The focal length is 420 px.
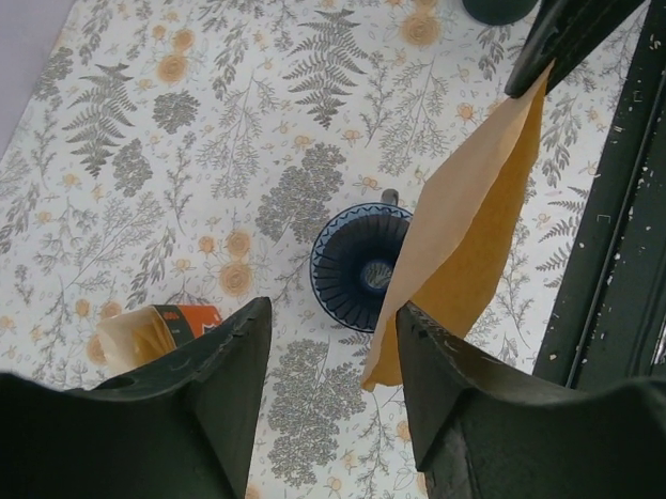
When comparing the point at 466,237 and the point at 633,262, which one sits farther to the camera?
the point at 633,262

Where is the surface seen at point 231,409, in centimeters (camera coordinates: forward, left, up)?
(9.6, 2.4, -3.7)

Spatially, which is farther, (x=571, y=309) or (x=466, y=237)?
(x=571, y=309)

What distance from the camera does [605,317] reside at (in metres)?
0.419

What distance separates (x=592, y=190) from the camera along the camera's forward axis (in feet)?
1.455

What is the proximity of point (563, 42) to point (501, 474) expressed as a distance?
0.118 meters

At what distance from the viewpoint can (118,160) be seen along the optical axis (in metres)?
0.528

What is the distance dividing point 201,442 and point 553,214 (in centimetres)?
45.6

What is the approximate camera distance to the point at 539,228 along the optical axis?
1.450 feet

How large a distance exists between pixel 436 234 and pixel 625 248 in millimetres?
384

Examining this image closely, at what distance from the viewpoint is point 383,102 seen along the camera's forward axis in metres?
0.489

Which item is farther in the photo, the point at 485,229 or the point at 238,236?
the point at 238,236

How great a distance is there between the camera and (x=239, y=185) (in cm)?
49.9

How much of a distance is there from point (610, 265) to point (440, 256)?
0.386 meters

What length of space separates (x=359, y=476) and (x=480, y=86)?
44.9 centimetres

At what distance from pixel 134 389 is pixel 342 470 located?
1.380 ft

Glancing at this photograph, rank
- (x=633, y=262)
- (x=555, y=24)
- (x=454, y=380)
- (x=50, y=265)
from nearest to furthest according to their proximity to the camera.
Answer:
(x=454, y=380) < (x=555, y=24) < (x=633, y=262) < (x=50, y=265)

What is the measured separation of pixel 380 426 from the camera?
43.3 centimetres

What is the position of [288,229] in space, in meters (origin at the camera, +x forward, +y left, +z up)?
(0.481, 0.051, 0.023)

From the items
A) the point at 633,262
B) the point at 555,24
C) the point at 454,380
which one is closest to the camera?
the point at 454,380

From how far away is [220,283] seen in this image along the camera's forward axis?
48.3cm

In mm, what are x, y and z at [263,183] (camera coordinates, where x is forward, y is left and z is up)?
(495, 82, 78)

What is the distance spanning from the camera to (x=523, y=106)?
125mm
